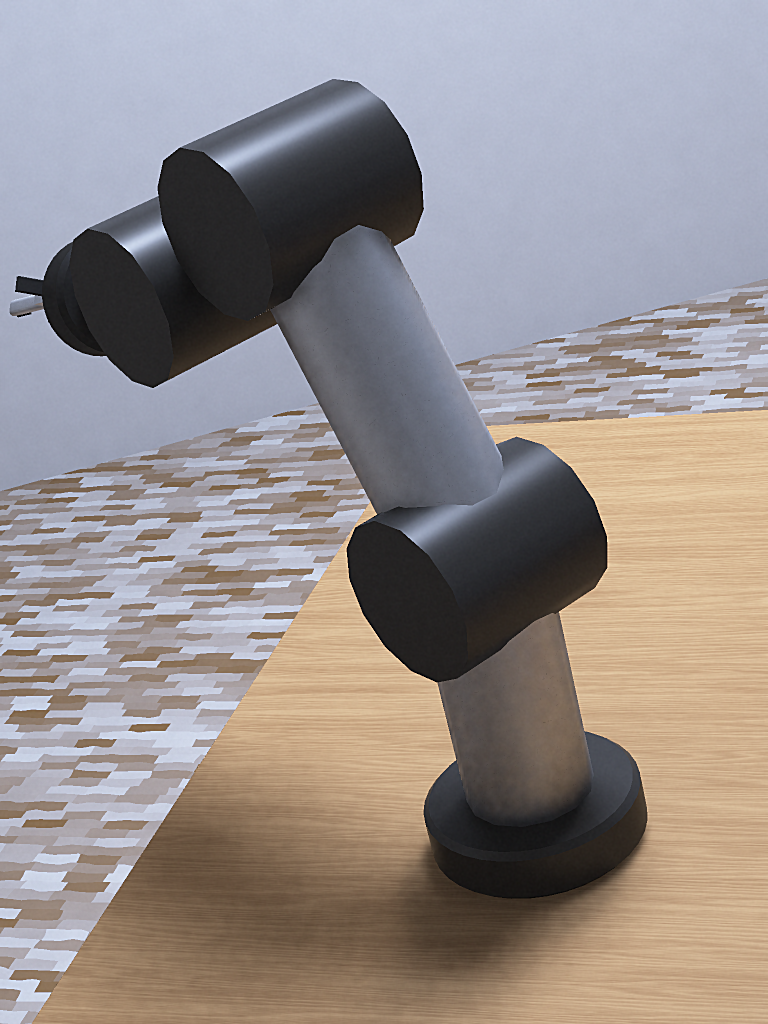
Q: Let me know whether point (504,769) is farther from the camera than 2 metres. Format: JSON
A: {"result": false}
Q: Need depth of point (157,223) from the camera. Measure in meters. Format: JSON
A: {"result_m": 1.26}
Q: How far apart, point to point, are point (682,172) and point (157,223)? Measure in meters. Format: JSON
A: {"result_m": 3.13}
Q: How far does the camera sit from point (34,215)? Measure in meters. Format: JSON
A: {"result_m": 4.07}
Q: What's the distance from my viewpoint to point (419,104)? Measure in meters. Format: JSON
A: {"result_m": 4.11}
Q: how far is point (702,294) from point (504,769) in real life
Measure in meters. Format: JSON
A: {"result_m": 3.22}
Q: How far does point (702,294) lie from the point of view of this shot? Measure in meters. Format: JSON
A: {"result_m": 4.38}
